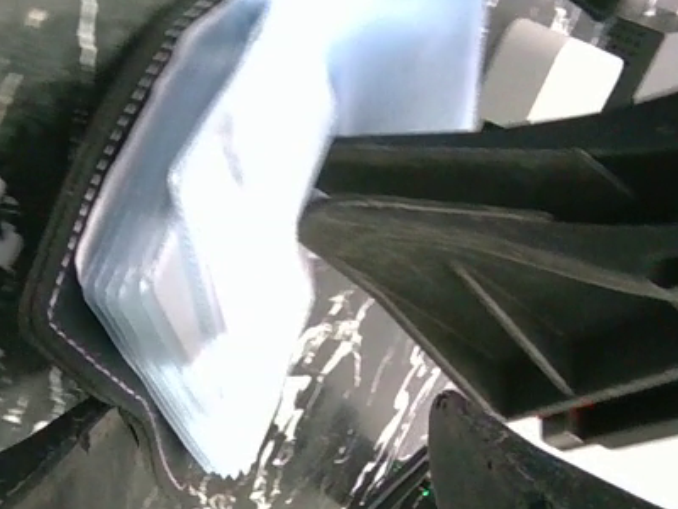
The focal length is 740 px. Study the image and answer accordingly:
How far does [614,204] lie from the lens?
18.0 cm

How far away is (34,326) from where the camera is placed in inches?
4.73

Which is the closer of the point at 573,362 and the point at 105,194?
the point at 105,194

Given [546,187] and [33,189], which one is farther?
[546,187]

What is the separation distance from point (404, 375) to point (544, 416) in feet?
0.674

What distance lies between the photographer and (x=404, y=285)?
0.598 feet

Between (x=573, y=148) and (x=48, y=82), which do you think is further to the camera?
(x=573, y=148)

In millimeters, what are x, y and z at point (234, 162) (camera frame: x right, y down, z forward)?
(-20, -17, 140)

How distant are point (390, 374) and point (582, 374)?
204mm

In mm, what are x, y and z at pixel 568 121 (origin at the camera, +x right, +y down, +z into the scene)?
(54, -31, 178)

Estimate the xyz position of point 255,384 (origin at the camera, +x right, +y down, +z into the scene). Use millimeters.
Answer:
(-20, 30, 169)

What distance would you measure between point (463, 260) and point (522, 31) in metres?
0.133

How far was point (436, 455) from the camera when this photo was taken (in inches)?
5.58

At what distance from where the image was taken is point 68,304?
0.122m

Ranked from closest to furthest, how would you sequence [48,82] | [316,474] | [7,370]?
[48,82] < [7,370] < [316,474]

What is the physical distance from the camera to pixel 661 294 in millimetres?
154

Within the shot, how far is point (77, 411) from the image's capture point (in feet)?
0.399

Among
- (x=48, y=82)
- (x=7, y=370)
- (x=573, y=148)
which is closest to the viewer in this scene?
(x=48, y=82)

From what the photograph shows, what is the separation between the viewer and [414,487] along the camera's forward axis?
0.590 metres

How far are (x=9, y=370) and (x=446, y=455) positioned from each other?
86 millimetres

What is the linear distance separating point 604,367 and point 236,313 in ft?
0.299

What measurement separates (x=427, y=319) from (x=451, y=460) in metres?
0.065

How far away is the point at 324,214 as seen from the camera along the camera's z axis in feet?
0.549
